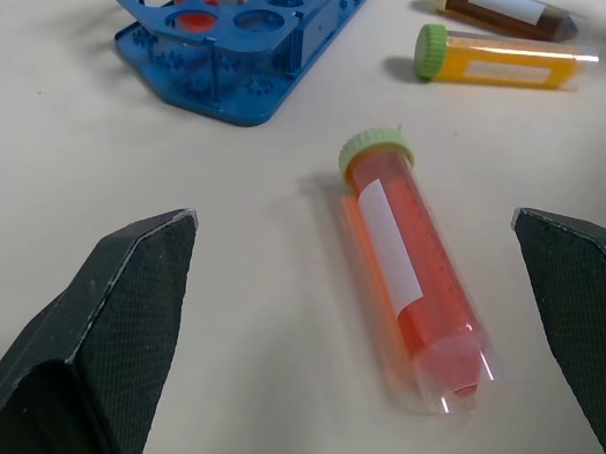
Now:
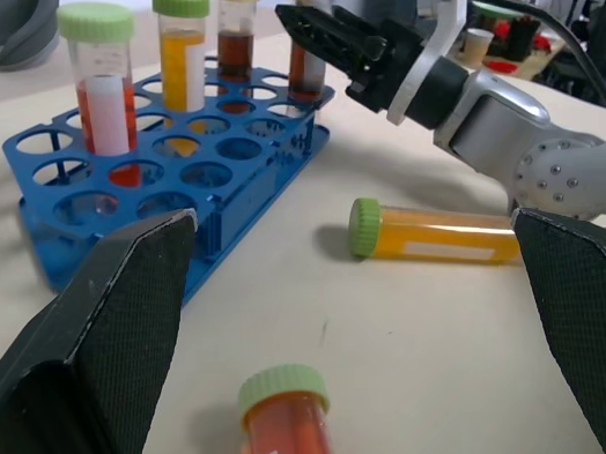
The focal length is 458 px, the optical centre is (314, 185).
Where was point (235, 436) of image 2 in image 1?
[332, 192]
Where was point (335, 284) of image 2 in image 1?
[405, 99]
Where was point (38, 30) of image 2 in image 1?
out of view
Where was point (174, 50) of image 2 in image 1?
out of view
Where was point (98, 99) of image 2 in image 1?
out of view
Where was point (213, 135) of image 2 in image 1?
out of view
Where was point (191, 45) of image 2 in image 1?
out of view
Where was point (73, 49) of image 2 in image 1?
out of view
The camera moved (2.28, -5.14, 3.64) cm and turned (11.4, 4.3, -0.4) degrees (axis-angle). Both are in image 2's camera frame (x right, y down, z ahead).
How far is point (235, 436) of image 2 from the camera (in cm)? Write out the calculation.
In image 1: (332, 192)
Lens distortion: small
Corrected for the turn = (332, 192) rotated by (-11.4, -4.3, 0.4) degrees = (297, 285)
Parallax in y = 285 - 436 = -151 px
Pixels from centre = 285 - 185 = 100 px
Depth = (focal length * move down - pixels from centre * move ahead) / parallax = (458 * (-5.14) - 100 * 3.64) / (-151) = (-2354.12 - 364) / (-151) = -2718.12 / (-151) = 18.0 cm
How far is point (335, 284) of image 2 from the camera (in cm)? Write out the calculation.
In image 1: (405, 99)
Lens distortion: small
Corrected for the turn = (405, 99) rotated by (-11.4, -4.3, 0.4) degrees = (369, 192)
Parallax in y = 192 - 284 = -92 px
Pixels from centre = 192 - 185 = 7 px
Depth = (focal length * move down - pixels from centre * move ahead) / parallax = (458 * (-5.14) - 7 * 3.64) / (-92) = (-2354.12 - 25.48) / (-92) = -2379.6 / (-92) = 25.9 cm
